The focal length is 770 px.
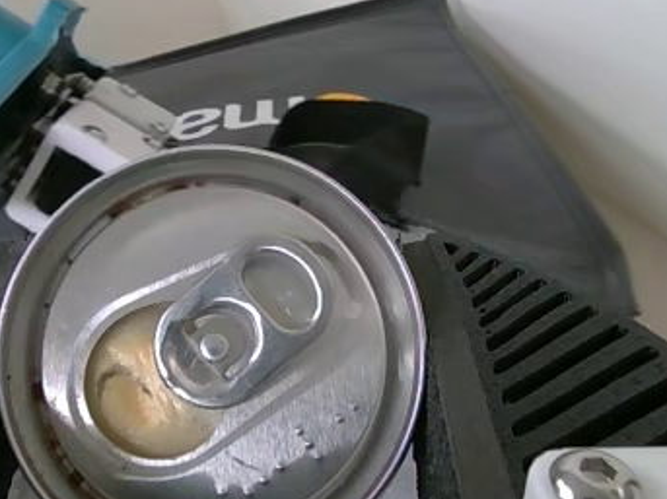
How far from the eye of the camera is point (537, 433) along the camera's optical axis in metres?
0.080

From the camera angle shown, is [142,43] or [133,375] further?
[142,43]

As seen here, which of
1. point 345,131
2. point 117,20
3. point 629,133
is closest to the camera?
point 345,131

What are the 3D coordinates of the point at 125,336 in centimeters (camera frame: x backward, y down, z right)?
(-9.6, 1.1, -2.6)

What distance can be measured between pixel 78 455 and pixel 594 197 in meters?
0.546

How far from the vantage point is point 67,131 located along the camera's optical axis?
8.94 inches

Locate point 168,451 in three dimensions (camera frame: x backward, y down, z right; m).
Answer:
(-0.094, 0.025, -0.021)

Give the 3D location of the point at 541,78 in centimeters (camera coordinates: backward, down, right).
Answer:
(-55.3, -12.3, 14.8)

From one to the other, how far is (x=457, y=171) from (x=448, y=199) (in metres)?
0.028

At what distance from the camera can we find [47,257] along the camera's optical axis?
9.7 centimetres

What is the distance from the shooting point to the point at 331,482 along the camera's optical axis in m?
0.095

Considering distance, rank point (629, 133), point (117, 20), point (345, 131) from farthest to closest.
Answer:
point (117, 20), point (629, 133), point (345, 131)

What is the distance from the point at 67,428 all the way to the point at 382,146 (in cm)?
21.9

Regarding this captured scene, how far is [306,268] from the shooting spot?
0.098 m

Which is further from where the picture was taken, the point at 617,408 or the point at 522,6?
the point at 522,6

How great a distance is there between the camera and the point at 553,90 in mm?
552

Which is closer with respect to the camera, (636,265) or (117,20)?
(636,265)

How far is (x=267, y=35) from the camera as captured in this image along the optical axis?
539 millimetres

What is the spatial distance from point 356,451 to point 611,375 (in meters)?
0.031

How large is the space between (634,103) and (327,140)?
260 millimetres

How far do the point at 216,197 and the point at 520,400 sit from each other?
4.5 centimetres

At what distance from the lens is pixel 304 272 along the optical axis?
3.85 inches

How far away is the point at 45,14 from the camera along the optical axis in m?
0.237
